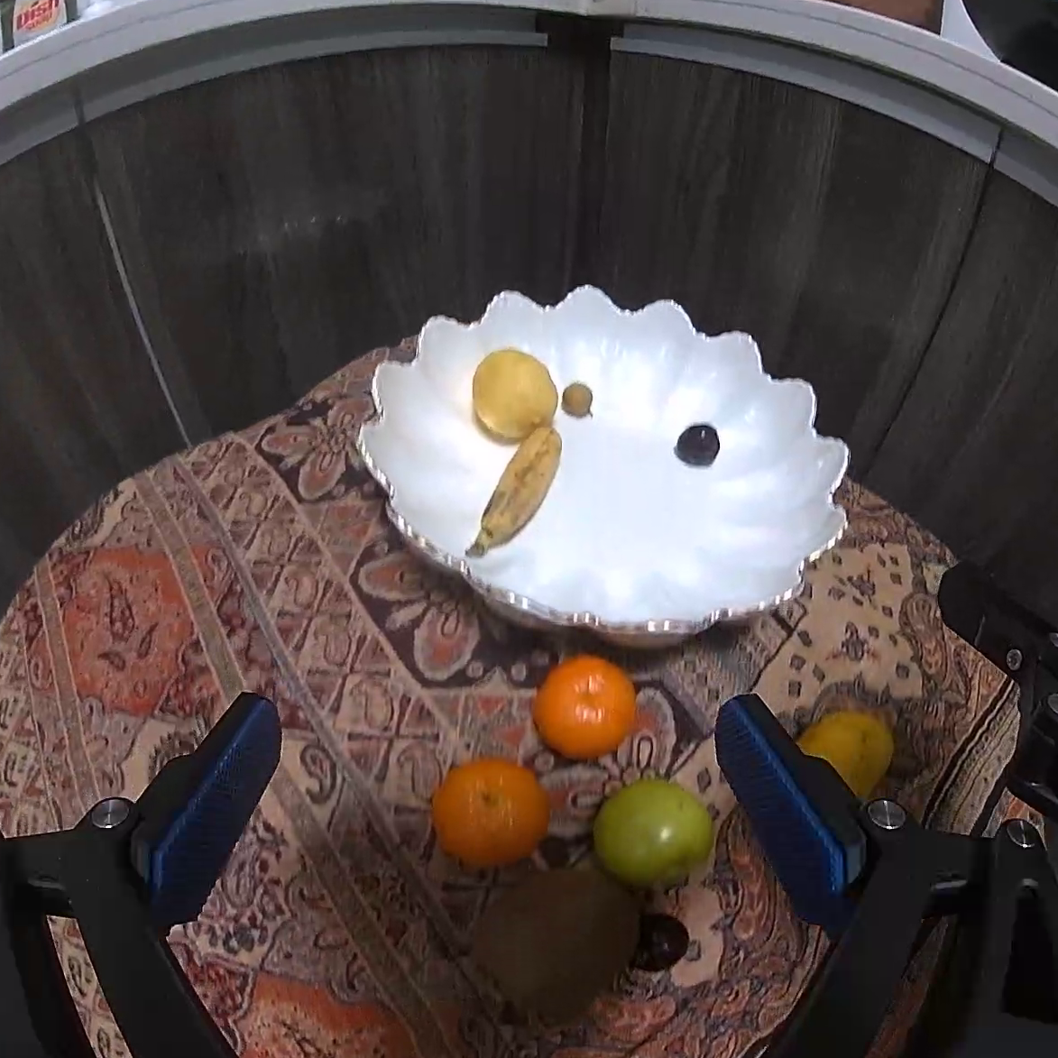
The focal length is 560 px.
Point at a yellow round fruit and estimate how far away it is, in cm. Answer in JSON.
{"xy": [513, 394], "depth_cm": 33.7}
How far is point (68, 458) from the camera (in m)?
0.350
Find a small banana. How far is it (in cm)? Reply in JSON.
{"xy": [518, 493], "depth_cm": 30.2}
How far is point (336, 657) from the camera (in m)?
0.276
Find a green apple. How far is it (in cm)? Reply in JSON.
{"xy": [653, 833], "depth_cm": 18.3}
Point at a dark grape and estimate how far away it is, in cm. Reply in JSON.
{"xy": [698, 444], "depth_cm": 34.5}
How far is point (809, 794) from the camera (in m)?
0.072
